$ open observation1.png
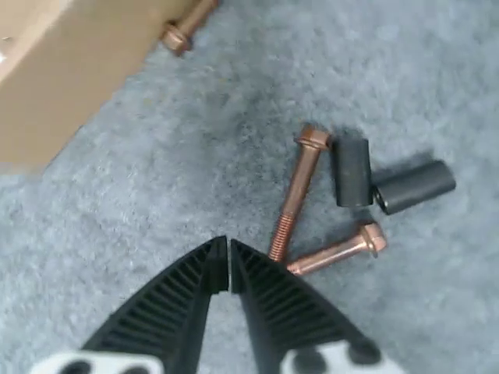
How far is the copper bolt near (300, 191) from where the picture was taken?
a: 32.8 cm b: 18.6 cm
b
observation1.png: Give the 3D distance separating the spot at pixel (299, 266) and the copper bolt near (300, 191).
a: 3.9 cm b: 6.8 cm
a
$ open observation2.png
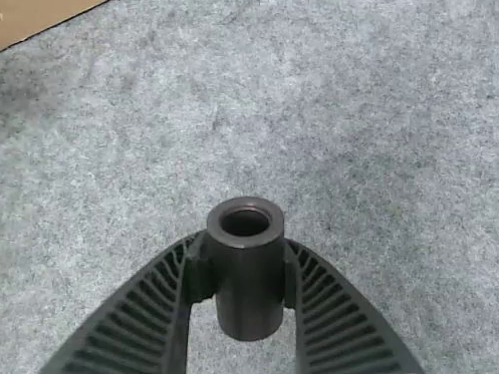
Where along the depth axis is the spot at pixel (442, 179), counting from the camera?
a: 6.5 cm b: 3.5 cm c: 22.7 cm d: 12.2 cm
c
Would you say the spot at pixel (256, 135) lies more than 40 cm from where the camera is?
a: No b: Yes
a
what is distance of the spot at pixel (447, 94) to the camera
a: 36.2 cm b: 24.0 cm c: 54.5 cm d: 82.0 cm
b
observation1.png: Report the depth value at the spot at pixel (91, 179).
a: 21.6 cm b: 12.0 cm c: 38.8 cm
a
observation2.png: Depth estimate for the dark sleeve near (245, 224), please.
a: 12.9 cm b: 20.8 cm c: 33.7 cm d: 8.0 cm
a
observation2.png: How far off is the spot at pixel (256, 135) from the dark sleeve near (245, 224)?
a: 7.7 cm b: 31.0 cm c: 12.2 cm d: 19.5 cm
c
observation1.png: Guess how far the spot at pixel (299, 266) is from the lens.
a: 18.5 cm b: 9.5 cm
a
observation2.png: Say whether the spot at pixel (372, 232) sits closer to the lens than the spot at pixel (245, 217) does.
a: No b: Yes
a
